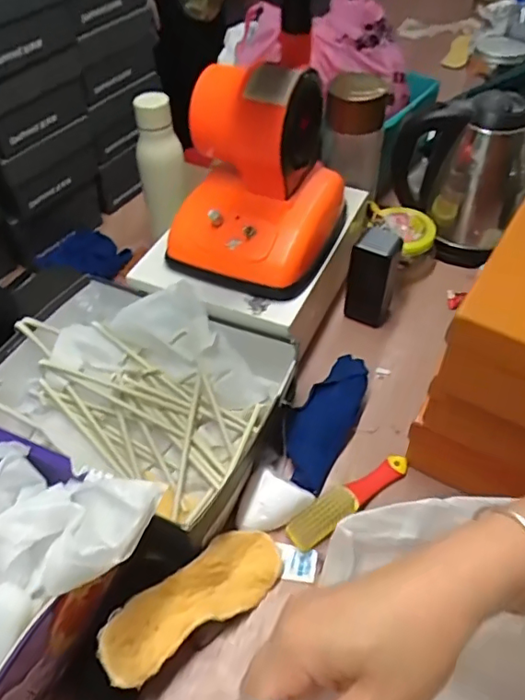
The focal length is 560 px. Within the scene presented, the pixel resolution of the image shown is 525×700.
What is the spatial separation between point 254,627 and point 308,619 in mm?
318

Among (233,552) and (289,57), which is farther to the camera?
(289,57)

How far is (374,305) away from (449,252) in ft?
0.602

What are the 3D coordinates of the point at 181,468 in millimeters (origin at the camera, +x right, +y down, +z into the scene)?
(-90, 132, 626)

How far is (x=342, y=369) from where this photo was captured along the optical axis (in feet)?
2.255

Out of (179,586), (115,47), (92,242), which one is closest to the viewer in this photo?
(179,586)

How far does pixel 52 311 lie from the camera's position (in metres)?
0.725

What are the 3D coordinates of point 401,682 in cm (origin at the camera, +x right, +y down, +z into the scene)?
(5.9, 14.2, 24.0)

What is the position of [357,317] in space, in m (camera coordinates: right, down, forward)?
(0.134, -0.046, 0.788)

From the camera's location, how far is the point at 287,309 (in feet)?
2.155

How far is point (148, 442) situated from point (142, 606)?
19.6 cm

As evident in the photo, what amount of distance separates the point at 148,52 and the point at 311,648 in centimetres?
91.6

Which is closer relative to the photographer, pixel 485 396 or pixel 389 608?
pixel 389 608

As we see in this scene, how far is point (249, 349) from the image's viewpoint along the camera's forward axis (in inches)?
27.13

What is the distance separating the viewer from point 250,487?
2.034 ft

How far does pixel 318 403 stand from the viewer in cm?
65.4

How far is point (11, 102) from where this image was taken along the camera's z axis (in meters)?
0.713

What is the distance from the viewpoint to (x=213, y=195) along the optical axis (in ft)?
2.260

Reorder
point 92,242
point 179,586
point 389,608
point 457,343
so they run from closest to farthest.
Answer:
1. point 389,608
2. point 457,343
3. point 179,586
4. point 92,242

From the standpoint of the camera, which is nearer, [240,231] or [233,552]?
[233,552]

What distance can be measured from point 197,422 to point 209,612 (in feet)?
0.712

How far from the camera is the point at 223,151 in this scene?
650 millimetres

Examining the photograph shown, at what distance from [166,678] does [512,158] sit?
0.835 m
